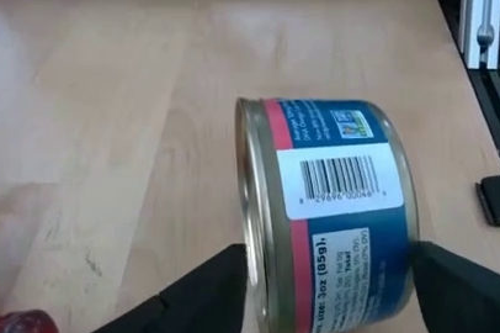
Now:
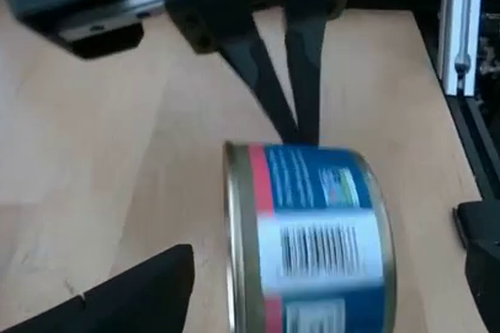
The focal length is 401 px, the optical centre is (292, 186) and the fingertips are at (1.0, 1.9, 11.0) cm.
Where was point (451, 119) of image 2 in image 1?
[473, 92]
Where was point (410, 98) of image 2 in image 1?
[431, 71]
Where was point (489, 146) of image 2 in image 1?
out of view
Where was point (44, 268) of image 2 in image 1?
[67, 245]
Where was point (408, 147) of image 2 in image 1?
[429, 119]
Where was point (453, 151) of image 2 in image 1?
[476, 125]
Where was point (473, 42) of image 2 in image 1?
[497, 13]
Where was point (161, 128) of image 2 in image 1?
[177, 107]
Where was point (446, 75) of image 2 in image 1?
[468, 48]
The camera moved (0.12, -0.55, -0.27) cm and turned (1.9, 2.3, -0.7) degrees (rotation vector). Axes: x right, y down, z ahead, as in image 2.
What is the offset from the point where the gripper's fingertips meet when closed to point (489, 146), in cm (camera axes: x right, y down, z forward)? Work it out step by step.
Match in image 1: out of view, so can't triangulate
Estimated depth ≈ 24.1 cm
Right of the camera = (x - centre x) · depth / focal length = (489 - 292) · 24.1 / 401 = 11.8 cm
Down from the camera = (y - centre y) · depth / focal length = (146 - 186) · 24.1 / 401 = -2.4 cm
Offset = (right, down, depth) - fingertips = (11.8, -2.4, 24.1) - (1.0, 1.9, 11.0) = (10.8, -4.3, 13.1) cm
Would the fingertips close on that exact spot? no
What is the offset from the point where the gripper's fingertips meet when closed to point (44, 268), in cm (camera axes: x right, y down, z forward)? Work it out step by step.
Match in image 1: (67, 245)
Lens distortion: small
With the camera's turn undone = (67, 245) rotated by (-1.9, -2.3, 0.7) degrees = (43, 257)
Parallax in y = 257 - 268 = -11 px
Pixels from centre = 257 - 186 = 71 px
Depth = (focal length · move down - pixels from centre · move ahead) / parallax = (401 · (-0.55) - 71 · (-0.27)) / (-11) = (-220.55 - (-19.17)) / (-11) = -201.38 / (-11) = 18.3 cm
Right of the camera = (x - centre x) · depth / focal length = (44 - 292) · 18.3 / 401 = -11.3 cm
Down from the camera = (y - centre y) · depth / focal length = (268 - 186) · 18.3 / 401 = 3.7 cm
Offset = (right, down, depth) - fingertips = (-11.3, 3.7, 18.3) - (1.0, 1.9, 11.0) = (-12.3, 1.8, 7.3) cm
Would the fingertips close on that exact spot? no
